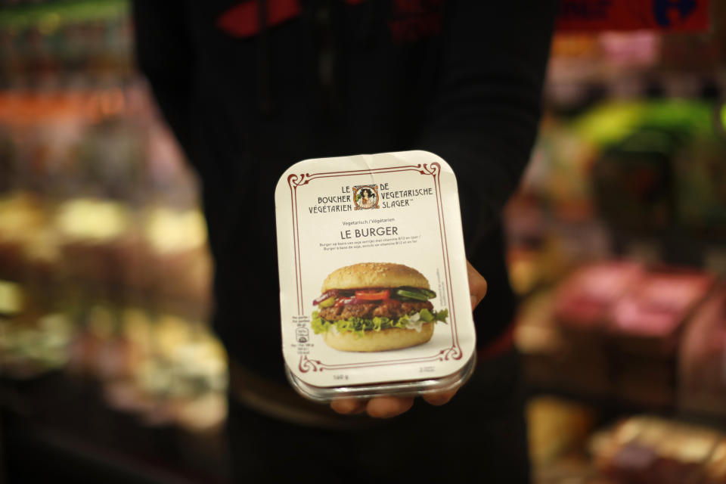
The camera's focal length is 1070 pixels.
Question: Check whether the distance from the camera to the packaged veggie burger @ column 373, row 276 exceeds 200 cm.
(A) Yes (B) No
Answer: (B)

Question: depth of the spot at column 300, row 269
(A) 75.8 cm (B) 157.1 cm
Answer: (A)

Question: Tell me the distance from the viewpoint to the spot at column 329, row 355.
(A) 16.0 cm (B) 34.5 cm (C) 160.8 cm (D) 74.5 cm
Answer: (D)

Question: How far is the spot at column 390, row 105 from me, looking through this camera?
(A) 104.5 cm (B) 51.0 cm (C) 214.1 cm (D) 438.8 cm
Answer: (A)

